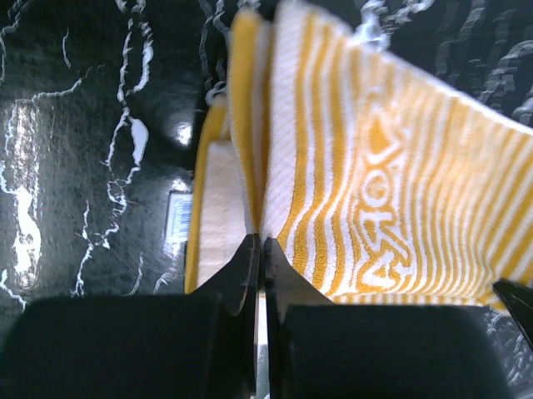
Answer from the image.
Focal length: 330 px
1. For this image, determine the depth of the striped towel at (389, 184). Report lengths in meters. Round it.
0.26 m.
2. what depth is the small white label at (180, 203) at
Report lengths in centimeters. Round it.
22 cm.
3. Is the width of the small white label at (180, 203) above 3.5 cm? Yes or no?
No.
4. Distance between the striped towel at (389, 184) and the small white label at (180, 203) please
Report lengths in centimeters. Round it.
16 cm.
